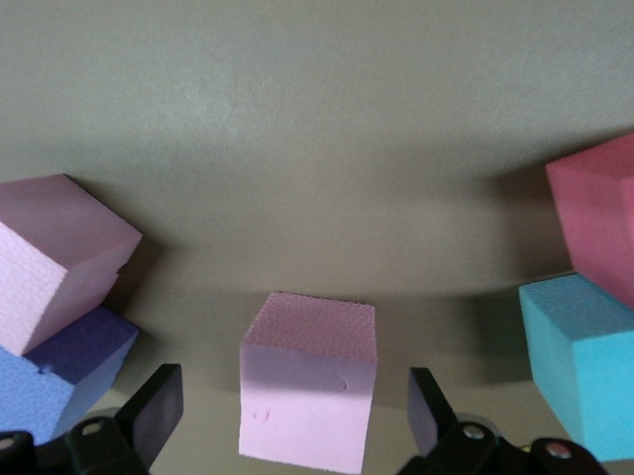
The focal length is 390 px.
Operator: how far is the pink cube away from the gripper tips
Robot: approx. 0.8 cm
